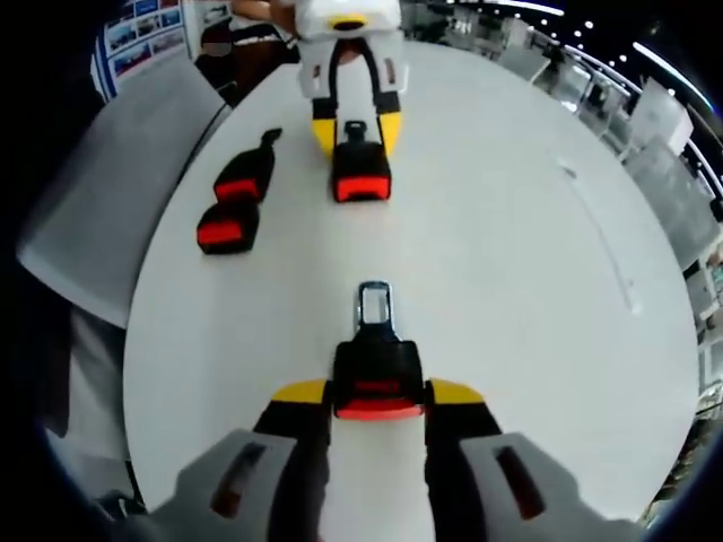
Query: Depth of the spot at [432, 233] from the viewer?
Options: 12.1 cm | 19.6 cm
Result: 19.6 cm
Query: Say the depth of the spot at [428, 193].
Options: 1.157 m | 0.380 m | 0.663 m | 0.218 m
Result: 0.218 m
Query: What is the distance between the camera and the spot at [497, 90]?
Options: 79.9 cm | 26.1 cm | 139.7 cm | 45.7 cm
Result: 45.7 cm
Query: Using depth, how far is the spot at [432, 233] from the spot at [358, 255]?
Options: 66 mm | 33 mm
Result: 66 mm
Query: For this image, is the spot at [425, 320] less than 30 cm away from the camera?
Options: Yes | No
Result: Yes
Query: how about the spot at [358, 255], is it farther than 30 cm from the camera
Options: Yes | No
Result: No
